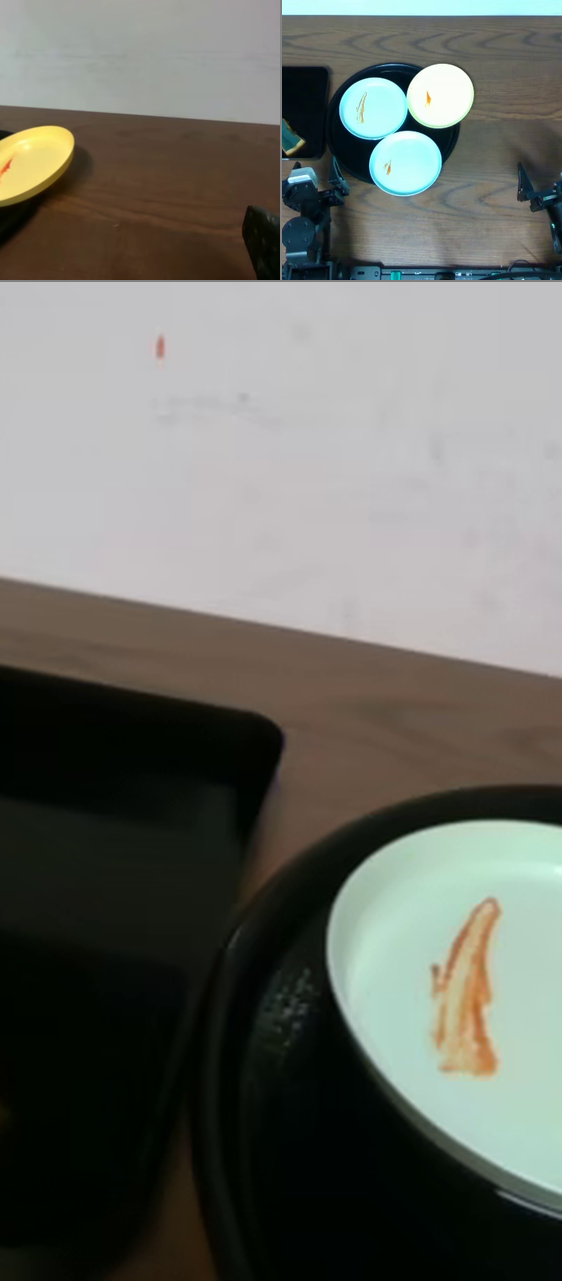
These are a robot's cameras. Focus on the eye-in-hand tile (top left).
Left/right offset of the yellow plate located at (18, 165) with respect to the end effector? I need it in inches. left: 5.9
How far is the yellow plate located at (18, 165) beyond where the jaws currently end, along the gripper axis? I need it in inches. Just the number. 11.0
